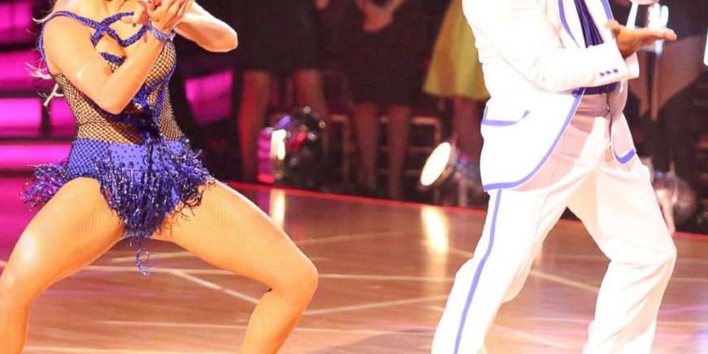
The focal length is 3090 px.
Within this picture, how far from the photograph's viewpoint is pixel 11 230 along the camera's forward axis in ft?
52.3

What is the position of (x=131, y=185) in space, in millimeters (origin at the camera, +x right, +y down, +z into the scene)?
(-535, 22, 7416)

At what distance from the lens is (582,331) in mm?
11309

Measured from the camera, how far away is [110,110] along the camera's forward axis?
723cm

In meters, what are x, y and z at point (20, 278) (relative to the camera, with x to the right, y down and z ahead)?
(-0.78, 0.24, 7.23)

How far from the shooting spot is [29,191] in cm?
784

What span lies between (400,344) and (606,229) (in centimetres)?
239

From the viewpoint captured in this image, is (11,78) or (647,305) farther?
(11,78)

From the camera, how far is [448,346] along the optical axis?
26.1ft

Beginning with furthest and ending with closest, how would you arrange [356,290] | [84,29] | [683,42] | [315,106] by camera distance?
[315,106] > [683,42] > [356,290] > [84,29]

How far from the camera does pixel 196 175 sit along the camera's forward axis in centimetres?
765

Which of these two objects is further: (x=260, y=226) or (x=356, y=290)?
(x=356, y=290)

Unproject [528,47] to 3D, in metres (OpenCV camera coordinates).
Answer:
(0.44, -0.33, 7.74)

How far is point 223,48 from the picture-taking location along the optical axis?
7.92 m

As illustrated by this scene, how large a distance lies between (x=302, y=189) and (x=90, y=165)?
41.2ft

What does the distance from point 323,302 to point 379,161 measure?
7492 millimetres

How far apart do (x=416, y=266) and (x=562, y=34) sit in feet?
20.2

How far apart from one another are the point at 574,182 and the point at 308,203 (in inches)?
410

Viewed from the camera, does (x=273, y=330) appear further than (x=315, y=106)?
No

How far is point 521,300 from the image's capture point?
1255 centimetres

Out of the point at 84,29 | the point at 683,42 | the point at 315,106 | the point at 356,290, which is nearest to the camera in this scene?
the point at 84,29

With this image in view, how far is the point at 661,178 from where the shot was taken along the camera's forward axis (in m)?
16.7

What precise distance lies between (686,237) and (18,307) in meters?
9.39
